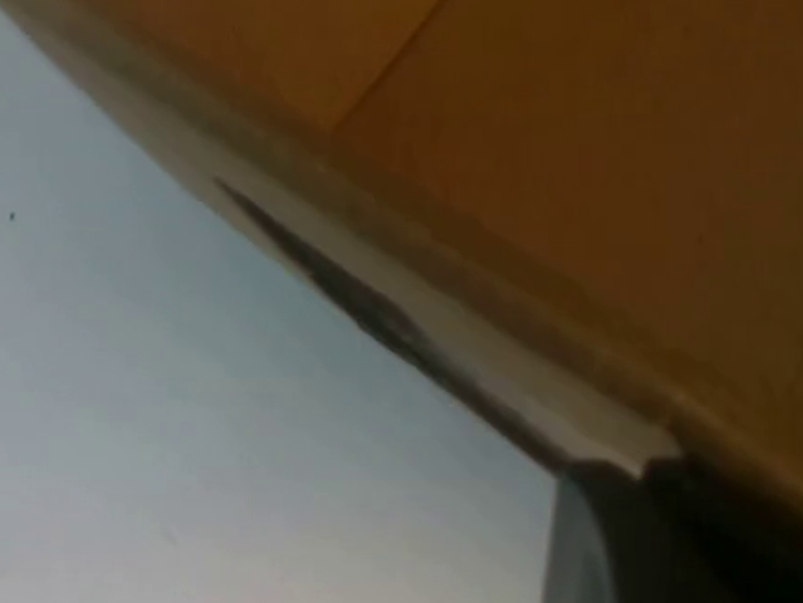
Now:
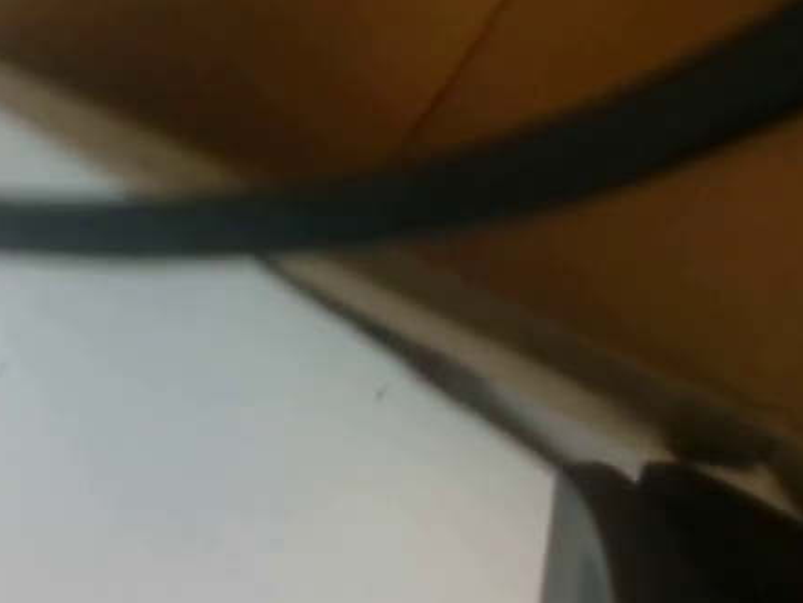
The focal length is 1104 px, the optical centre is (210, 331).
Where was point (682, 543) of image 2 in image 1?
on the gripper
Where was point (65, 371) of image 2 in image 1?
[89, 217]
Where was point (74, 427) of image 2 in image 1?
[100, 269]
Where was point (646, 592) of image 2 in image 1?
on the gripper
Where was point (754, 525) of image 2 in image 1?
on the gripper
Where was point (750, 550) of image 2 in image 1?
on the gripper
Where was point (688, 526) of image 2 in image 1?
on the gripper
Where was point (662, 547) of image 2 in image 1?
on the gripper
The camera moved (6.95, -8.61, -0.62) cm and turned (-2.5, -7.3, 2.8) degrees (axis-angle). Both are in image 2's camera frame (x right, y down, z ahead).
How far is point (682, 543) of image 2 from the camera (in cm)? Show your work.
In image 1: it moves with the camera, so can't triangulate
Estimated depth ≈ 9.4 cm
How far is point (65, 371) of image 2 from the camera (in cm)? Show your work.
In image 1: (89, 217)
Lens distortion: small
Corrected for the turn = (89, 217) rotated by (2.5, 7.3, -2.8) degrees = (223, 171)
Parallax in y = 171 - 371 = -200 px
Pixels from centre = 171 - 331 = -160 px
Depth = (focal length * move down - pixels from centre * move ahead) / parallax = (1104 * (-8.61) - (-160) * (-0.62)) / (-200) = (-9505.44 - 99.2) / (-200) = -9604.64 / (-200) = 48.0 cm
